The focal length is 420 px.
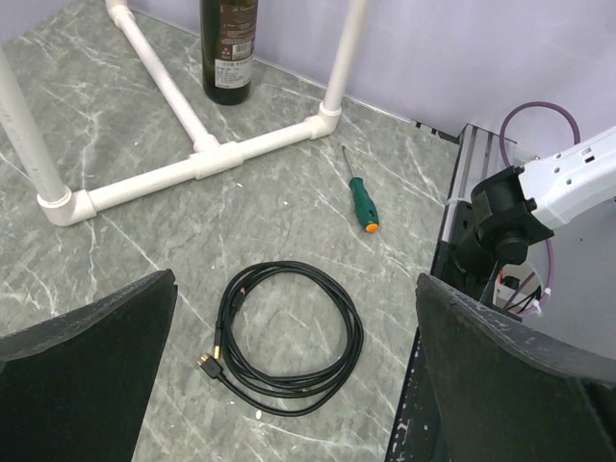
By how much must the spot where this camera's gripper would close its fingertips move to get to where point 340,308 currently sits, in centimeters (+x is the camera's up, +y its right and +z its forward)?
(-7.1, 4.2, 33.1)

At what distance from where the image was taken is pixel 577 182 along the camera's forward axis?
39.0 cm

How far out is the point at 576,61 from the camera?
592 millimetres

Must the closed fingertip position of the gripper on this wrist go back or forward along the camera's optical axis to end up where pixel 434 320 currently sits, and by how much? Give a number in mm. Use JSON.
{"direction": "back", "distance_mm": 22}

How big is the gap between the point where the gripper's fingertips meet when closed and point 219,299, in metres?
0.338

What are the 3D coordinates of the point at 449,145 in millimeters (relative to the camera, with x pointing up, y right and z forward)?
(142, 236, 692)

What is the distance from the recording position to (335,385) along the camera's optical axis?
0.435 m

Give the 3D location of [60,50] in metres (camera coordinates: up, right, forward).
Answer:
(0.278, -0.382, 0.640)

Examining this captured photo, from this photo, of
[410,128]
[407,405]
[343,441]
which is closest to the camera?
[343,441]

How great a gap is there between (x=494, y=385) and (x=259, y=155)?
1.776ft

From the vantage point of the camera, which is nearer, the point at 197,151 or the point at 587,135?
the point at 197,151

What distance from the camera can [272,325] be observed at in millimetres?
463

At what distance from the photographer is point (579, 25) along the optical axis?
0.558 m

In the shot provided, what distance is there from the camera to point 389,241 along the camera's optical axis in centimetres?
55.8

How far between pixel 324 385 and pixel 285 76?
0.512 meters

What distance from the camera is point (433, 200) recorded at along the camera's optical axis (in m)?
0.616

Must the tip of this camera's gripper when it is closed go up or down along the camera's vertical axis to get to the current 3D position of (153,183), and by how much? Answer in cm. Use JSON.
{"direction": "up", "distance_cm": 7.7}

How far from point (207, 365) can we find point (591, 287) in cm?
53.2

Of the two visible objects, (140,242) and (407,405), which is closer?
(407,405)

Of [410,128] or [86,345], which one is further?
[410,128]

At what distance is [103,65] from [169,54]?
10.5cm

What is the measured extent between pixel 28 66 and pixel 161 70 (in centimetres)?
19.3

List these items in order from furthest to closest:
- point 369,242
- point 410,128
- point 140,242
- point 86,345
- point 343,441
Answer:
1. point 410,128
2. point 369,242
3. point 140,242
4. point 343,441
5. point 86,345

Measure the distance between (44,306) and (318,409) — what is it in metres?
0.302

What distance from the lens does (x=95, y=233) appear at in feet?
1.589

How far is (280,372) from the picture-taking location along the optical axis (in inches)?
17.20

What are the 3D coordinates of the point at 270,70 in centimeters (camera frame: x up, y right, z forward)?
(27.3, -6.3, 71.0)
